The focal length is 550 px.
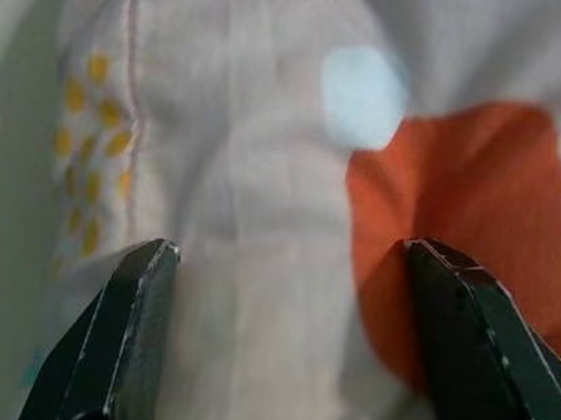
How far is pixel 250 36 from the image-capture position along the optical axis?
0.11 metres

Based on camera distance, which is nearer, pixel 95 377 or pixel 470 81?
pixel 95 377

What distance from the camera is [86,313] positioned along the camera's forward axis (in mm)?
82

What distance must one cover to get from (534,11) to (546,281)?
0.171 feet

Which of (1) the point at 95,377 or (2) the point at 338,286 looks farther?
(2) the point at 338,286

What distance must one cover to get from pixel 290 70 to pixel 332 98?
1.0 cm

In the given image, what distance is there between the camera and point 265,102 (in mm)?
107

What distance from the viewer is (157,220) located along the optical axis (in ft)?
0.36

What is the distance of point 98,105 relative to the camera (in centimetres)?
11.5

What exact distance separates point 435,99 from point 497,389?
0.191ft

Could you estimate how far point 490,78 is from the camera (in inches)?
4.28

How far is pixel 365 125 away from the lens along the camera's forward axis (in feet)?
0.36

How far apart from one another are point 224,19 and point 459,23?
0.05 metres

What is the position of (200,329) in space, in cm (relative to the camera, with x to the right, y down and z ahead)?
(-1.5, 2.1, 10.0)

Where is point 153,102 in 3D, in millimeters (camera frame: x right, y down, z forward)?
(-27, -23, 112)

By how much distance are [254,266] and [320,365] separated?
21mm

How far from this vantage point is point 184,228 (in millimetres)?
107

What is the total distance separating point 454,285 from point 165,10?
0.08 m

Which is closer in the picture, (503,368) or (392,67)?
(503,368)

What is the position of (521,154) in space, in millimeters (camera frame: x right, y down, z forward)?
(46, -11, 106)

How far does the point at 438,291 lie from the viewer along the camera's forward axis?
0.10m
